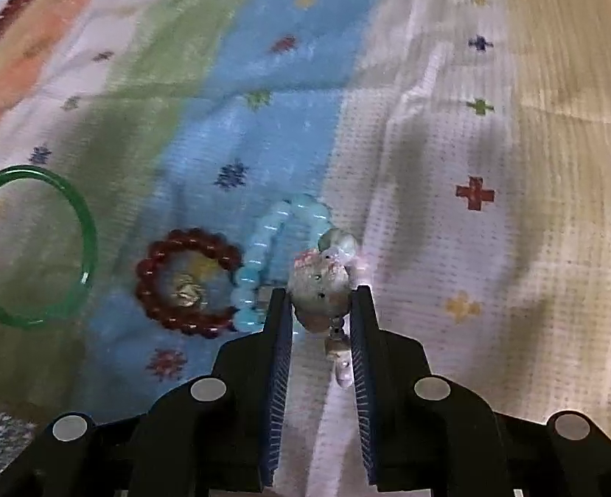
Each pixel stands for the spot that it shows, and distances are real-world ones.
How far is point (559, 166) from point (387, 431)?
0.198m

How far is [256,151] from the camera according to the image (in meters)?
0.272

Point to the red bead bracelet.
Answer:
(166,274)

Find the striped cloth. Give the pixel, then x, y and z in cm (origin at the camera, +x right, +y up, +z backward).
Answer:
(550, 82), at (15.0, 9.9, -23.6)

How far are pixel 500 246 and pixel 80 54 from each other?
0.407 m

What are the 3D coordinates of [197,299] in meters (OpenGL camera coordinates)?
(-0.058, -0.028, -0.240)

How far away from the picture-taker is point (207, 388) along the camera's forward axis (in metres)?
0.081

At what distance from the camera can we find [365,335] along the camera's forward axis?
0.099 metres

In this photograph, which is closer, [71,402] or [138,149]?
[71,402]

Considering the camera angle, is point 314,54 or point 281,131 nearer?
point 281,131

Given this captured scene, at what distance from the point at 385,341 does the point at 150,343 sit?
173mm

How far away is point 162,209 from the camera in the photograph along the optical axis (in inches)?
10.77

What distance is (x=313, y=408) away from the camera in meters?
0.200

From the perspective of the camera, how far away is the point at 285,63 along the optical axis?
0.299 meters

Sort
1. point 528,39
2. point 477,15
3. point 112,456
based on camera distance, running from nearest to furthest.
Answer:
point 112,456, point 528,39, point 477,15

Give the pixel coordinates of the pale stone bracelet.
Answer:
(321, 284)

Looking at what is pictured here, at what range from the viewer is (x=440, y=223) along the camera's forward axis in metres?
0.218

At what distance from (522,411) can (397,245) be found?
0.101 m

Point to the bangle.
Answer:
(86,231)

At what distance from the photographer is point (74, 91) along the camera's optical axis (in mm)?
354

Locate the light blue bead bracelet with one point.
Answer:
(266,246)

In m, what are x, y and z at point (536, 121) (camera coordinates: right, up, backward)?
(0.131, 0.070, -0.227)
